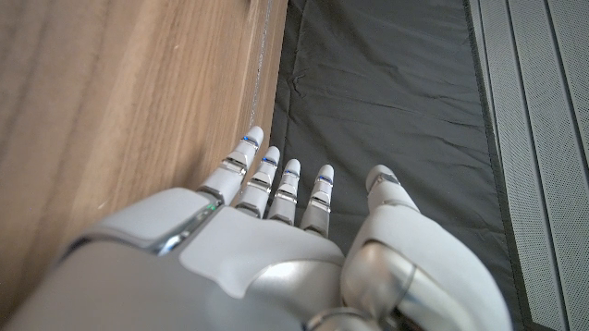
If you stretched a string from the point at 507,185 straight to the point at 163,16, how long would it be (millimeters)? Around 990 millimeters
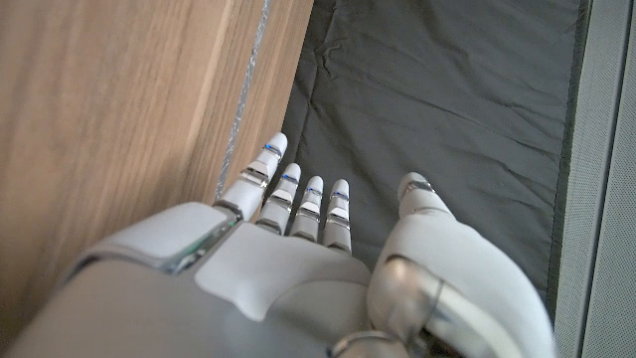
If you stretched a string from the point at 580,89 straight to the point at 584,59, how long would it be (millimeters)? Around 93 millimeters
